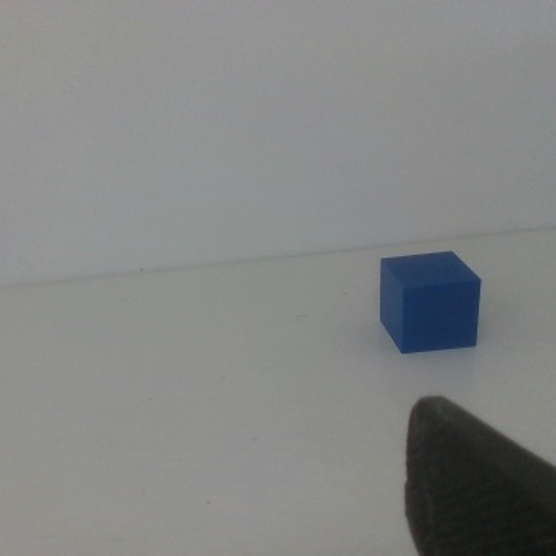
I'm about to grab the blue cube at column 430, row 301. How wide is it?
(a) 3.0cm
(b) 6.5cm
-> b
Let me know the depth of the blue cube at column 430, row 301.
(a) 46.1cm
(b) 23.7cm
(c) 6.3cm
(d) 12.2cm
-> a
